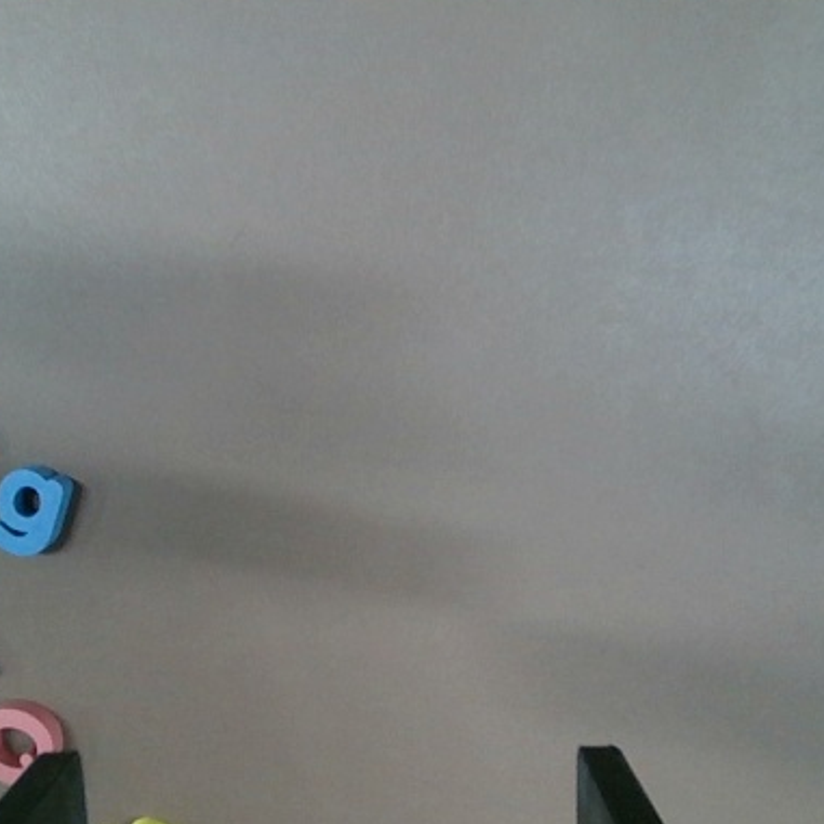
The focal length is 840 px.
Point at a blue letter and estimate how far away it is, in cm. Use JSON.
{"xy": [33, 494], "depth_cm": 30.5}
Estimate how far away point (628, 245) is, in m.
0.272
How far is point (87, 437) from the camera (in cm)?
30.1
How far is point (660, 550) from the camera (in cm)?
29.0
